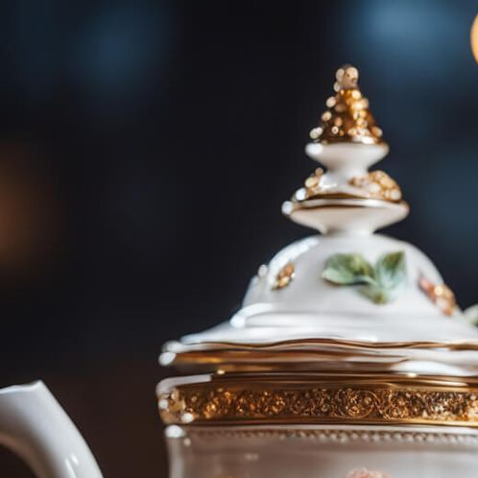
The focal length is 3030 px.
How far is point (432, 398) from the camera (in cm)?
68.0
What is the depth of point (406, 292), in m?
0.70
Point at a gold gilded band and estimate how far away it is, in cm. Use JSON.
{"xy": [346, 404], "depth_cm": 67.6}
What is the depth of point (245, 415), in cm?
68.2
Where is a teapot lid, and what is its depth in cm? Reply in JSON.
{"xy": [349, 310], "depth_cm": 69.1}
